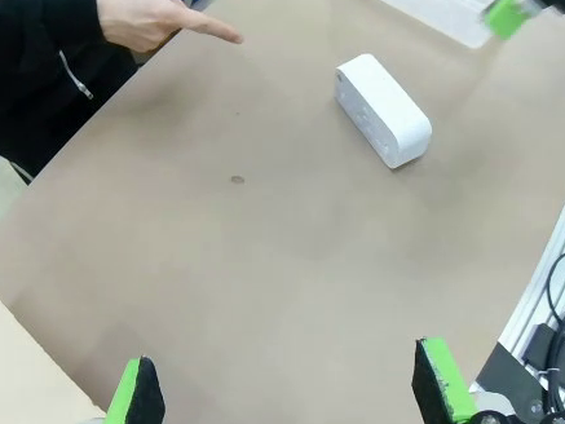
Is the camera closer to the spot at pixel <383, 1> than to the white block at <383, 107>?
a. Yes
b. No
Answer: b
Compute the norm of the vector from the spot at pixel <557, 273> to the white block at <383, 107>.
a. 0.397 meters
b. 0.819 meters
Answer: a
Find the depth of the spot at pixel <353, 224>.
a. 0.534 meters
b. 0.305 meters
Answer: a
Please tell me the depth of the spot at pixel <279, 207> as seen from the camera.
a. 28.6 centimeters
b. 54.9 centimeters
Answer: b
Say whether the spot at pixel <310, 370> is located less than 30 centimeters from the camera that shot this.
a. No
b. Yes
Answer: a
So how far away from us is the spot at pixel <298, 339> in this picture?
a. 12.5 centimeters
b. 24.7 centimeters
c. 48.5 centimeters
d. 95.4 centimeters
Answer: c
